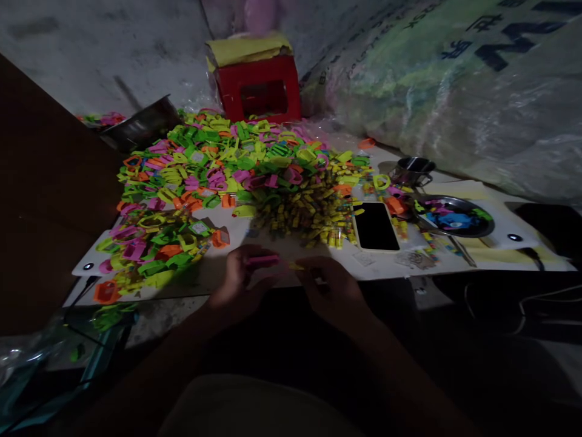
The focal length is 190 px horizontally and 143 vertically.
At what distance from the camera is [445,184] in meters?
0.548

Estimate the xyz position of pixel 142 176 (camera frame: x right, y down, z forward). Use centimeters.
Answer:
(-47.9, -18.0, 54.6)

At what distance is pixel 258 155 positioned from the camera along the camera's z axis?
1.845 ft

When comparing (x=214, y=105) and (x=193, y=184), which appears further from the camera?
(x=214, y=105)

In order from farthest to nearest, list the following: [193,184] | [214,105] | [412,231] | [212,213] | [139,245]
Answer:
[214,105]
[193,184]
[212,213]
[412,231]
[139,245]

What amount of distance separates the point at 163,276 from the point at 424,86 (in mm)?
810

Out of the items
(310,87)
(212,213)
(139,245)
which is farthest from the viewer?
(310,87)

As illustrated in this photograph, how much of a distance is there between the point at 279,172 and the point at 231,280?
0.391m

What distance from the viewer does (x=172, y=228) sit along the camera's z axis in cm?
40.4

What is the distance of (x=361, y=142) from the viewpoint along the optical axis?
0.686 metres

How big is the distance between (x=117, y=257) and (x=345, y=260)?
45.7 centimetres

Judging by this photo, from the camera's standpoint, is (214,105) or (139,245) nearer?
(139,245)

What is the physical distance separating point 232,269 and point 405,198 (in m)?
0.483

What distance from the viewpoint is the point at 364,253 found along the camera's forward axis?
42.2cm

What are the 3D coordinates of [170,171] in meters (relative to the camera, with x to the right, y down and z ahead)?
(-0.383, -0.199, 0.550)

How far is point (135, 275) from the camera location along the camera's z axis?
0.374 metres

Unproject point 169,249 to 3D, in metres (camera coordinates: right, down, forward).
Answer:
(-0.267, 0.090, 0.384)

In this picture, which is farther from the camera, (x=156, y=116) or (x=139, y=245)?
(x=156, y=116)

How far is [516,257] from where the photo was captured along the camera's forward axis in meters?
0.416

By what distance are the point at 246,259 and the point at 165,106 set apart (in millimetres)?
787

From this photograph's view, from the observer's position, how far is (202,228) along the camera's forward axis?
433mm

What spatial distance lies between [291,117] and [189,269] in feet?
2.486

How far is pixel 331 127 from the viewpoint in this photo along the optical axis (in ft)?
2.191
